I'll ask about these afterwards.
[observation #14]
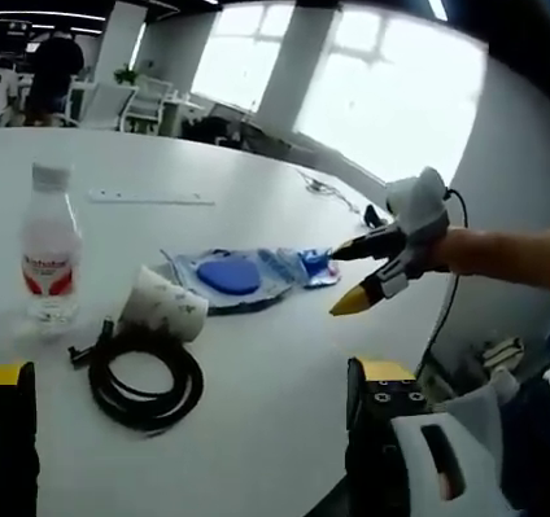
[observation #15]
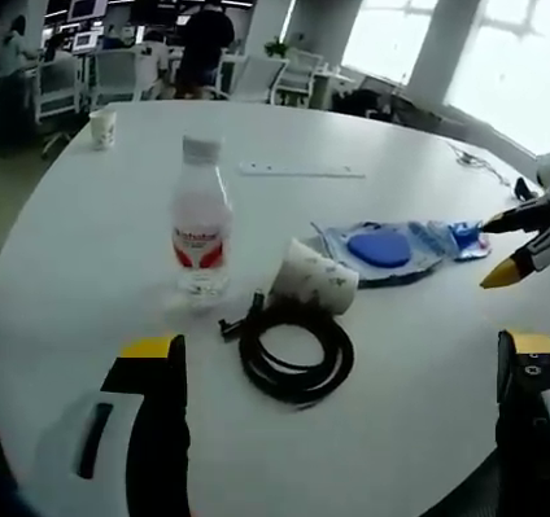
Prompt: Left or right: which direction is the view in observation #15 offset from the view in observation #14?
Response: left

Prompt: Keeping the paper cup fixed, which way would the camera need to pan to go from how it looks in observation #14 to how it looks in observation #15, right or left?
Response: left

